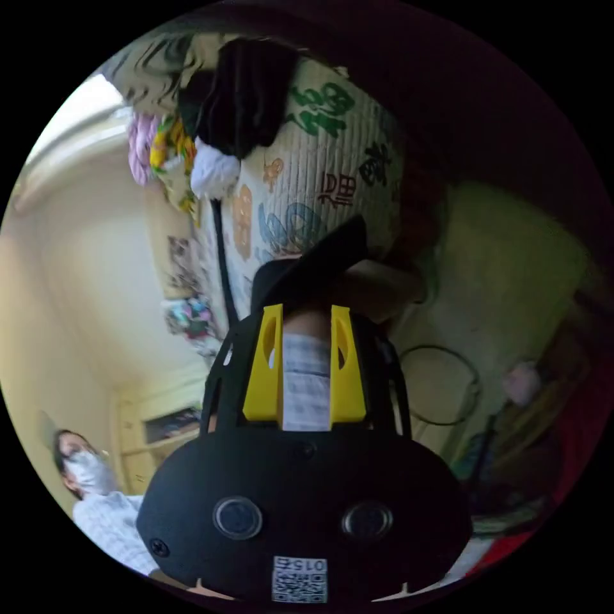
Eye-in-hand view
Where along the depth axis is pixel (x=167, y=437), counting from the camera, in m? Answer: 1.468 m
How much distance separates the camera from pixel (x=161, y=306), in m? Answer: 1.773 m
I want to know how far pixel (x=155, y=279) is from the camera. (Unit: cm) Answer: 160.7 cm
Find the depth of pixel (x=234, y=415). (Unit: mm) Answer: 57 mm
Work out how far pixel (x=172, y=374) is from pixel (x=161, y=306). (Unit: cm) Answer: 115.4 cm
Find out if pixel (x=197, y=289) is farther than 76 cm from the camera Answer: Yes
